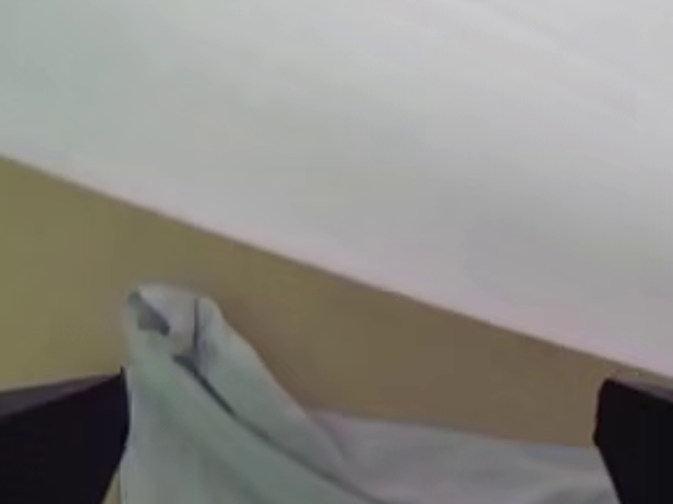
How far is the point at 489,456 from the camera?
21.42 inches

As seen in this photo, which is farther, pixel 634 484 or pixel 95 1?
pixel 95 1

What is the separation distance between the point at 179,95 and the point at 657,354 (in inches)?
20.21

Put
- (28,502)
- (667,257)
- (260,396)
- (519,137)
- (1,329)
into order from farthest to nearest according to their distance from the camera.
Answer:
1. (667,257)
2. (519,137)
3. (260,396)
4. (1,329)
5. (28,502)

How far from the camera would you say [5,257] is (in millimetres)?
476

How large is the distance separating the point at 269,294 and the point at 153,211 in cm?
10.3

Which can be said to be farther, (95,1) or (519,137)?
(519,137)

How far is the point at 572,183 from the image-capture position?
595 mm

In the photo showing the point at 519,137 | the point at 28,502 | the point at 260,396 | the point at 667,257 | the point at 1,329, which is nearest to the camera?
the point at 28,502

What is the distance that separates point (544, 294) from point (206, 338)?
1.013 feet

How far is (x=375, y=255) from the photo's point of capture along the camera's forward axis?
24.77 inches

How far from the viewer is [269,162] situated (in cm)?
56.9

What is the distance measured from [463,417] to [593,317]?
0.201 m

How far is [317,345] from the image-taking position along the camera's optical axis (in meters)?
0.551

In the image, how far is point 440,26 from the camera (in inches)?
19.92

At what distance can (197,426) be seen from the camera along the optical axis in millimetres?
458

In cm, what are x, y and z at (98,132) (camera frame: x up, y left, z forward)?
(8.3, 16.9, 54.5)

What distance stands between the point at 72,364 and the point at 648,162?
440 millimetres

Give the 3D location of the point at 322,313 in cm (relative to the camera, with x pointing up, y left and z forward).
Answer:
(-4.4, 1.0, 57.5)

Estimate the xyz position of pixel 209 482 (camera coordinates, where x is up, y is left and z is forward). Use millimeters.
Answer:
(-131, 72, 436)

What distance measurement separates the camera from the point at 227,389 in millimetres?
488

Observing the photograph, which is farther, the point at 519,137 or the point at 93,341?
the point at 519,137

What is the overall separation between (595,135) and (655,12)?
0.344 ft
